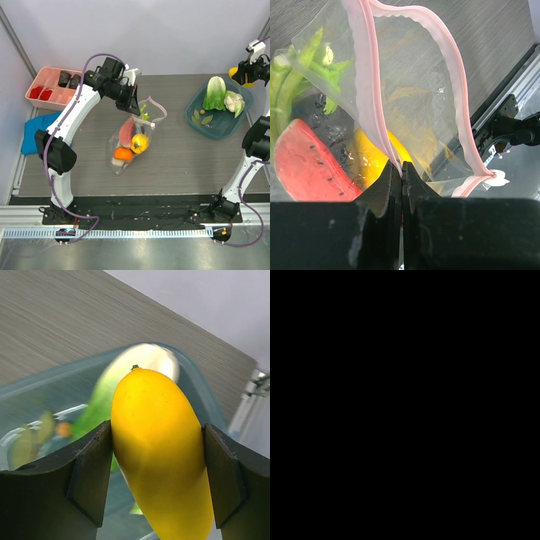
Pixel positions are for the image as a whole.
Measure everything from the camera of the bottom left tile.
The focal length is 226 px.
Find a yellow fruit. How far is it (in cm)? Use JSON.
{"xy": [161, 454], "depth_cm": 11.6}
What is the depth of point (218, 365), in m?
0.425
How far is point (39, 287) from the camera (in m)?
0.405
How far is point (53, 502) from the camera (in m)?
0.066
